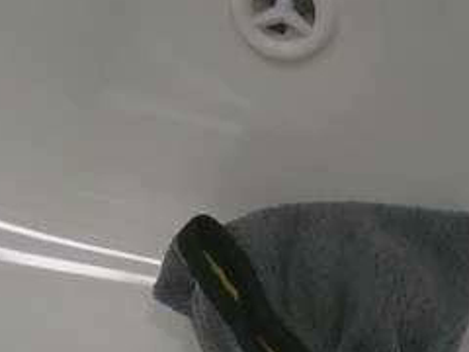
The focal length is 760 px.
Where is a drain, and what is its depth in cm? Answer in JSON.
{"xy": [284, 12], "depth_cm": 21.3}
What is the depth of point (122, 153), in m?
0.249
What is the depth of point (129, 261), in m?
0.263
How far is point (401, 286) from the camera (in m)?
0.205
